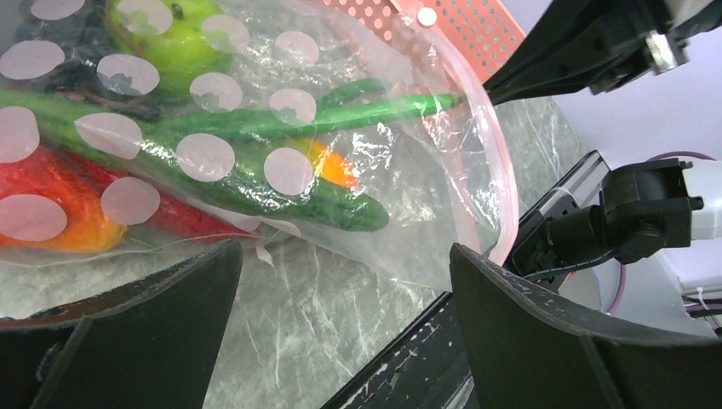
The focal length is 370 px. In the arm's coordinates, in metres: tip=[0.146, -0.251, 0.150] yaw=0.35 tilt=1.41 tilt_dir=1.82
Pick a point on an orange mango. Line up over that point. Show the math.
Orange mango: at (336, 166)
Where the gripper would land: (246, 312)
Gap right in the image ≈ 0.017 m
Gap up in the image ≈ 0.072 m
Image right, in the arm's axes = (cos(yaw), sin(yaw)) = (cos(0.35), sin(0.35)) = (0.939, 0.343)
Image up, in the arm's axes = (-sin(yaw), cos(yaw)) = (-0.343, 0.939)
Move = gap right × image right + gap up × image up = 0.017 × (0.939, 0.343) + 0.072 × (-0.343, 0.939) = (-0.009, 0.073) m
Target = tip + move = (0.146, -0.251) + (-0.009, 0.073) = (0.137, -0.178) m
Distance to move = √((-0.009)² + 0.073²) = 0.074 m
Lined up to begin with (within 0.02 m)? 0.074 ≥ 0.02, so no
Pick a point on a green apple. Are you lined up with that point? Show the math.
Green apple: at (167, 37)
Where the gripper would land: (246, 312)
Gap right in the image ≈ -0.090 m
Gap up in the image ≈ 0.122 m
Image right, in the arm's axes = (cos(yaw), sin(yaw)) = (cos(0.35), sin(0.35)) = (0.939, 0.343)
Image up, in the arm's axes = (-sin(yaw), cos(yaw)) = (-0.343, 0.939)
Move = gap right × image right + gap up × image up = -0.090 × (0.939, 0.343) + 0.122 × (-0.343, 0.939) = (-0.126, 0.084) m
Target = tip + move = (0.146, -0.251) + (-0.126, 0.084) = (0.020, -0.167) m
Distance to move = √((-0.126)² + 0.084²) = 0.151 m
Lined up (within 0.02 m)? 0.151 ≥ 0.02, so no
